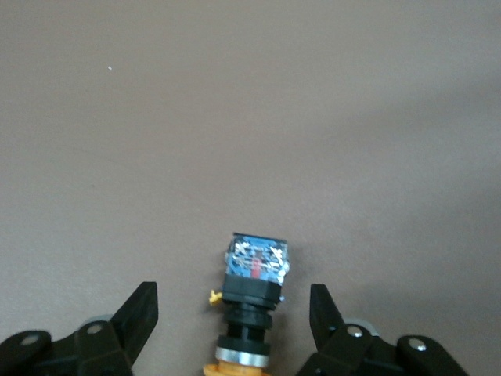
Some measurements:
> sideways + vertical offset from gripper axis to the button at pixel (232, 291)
Left by 0.0 inches; up by 0.3 inches
